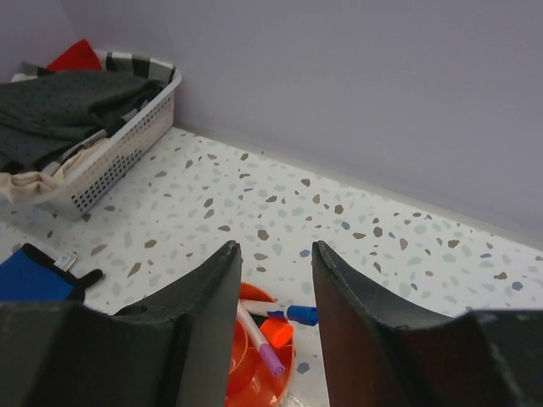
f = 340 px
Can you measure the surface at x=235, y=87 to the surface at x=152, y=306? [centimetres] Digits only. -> 55.5
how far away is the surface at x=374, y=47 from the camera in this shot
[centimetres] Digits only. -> 42.0
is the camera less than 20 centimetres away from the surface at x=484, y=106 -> Nope
